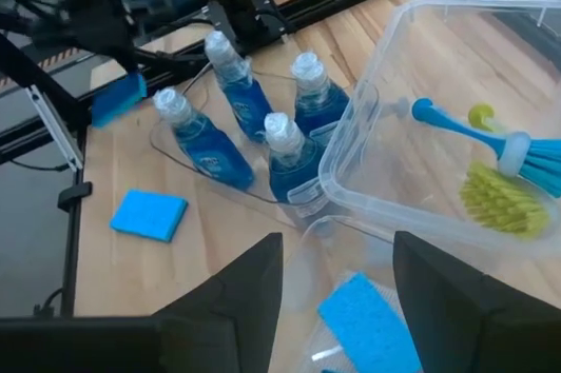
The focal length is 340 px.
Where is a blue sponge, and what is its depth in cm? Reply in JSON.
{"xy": [370, 332], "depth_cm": 32.9}
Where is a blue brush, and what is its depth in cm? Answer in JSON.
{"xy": [544, 159], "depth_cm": 22.4}
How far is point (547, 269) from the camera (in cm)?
33.8
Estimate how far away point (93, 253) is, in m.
0.493
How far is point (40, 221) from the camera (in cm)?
179.5
